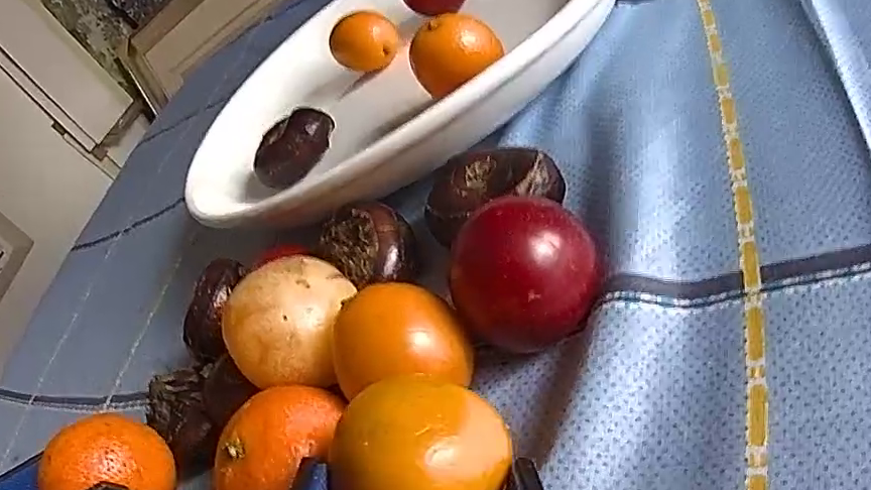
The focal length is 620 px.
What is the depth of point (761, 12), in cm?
18.5
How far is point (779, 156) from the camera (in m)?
0.15
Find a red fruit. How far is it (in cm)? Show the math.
Location: (524, 266)
Opposite edges: (496, 345), (550, 201)
Apparent size = sqrt((550 - 496)^2 + (345 - 201)^2) = 154 px
Physical size: about 3.8 cm
Depth = focal length * physical size / apparent size = 620 * 3.8 / 154 = 15.3 cm
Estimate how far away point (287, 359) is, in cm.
17.0
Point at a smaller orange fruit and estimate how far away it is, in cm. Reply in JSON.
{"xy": [283, 425], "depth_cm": 15.0}
